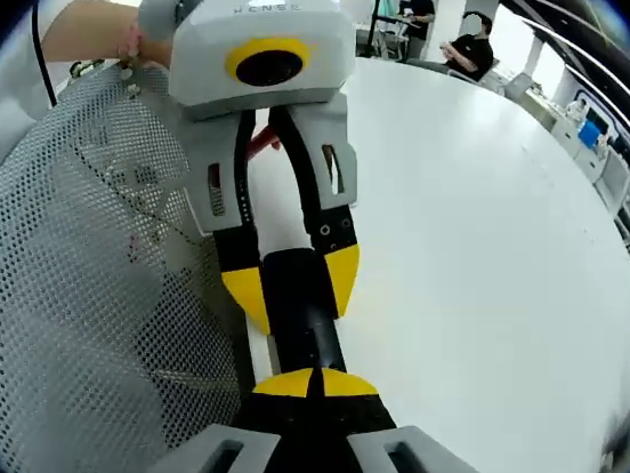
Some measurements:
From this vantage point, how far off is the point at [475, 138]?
32.0 cm

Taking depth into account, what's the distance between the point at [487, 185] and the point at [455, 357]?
22.5 cm

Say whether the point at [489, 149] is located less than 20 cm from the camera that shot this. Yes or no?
no

